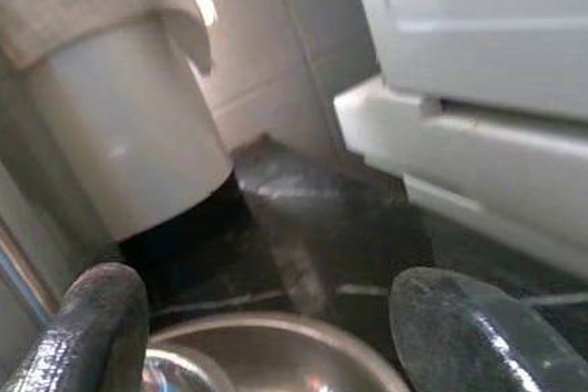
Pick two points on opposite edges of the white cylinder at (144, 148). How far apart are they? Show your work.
Real size ≈ 13.5 cm
Endpoints: (89, 37), (177, 213)
Size in the image = √((177 − 89)² + (213 − 37)²) = 197 px
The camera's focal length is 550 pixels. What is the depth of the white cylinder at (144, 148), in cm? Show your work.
Distance = focal length × real size / size in the image = 550 × 13.5 / 197 = 37.7 cm
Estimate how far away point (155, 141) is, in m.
0.395
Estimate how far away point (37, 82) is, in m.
0.354
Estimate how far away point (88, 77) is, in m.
0.367
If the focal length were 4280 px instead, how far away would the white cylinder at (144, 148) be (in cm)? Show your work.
Distance = focal length × real size / size in the image = 4280 × 13.5 / 197 = 293.3 cm
